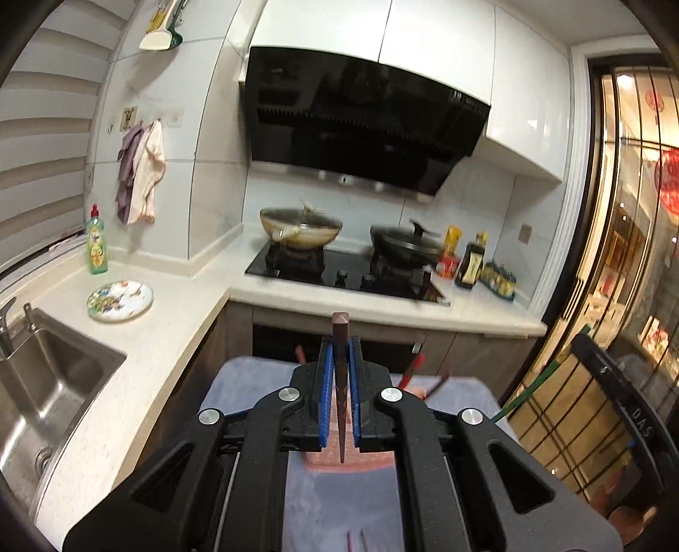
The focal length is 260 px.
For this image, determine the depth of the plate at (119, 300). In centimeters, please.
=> The plate at (119, 300) sits about 49.5 centimeters away.
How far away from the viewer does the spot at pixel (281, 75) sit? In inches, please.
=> About 27.0 inches from the camera.
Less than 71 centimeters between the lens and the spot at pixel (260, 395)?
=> Yes.
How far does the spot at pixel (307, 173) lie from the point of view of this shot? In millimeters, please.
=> The depth is 1140 millimeters.
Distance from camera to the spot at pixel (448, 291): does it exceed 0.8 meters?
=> Yes.
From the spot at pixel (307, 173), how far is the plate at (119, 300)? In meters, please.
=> Approximately 0.939 meters.
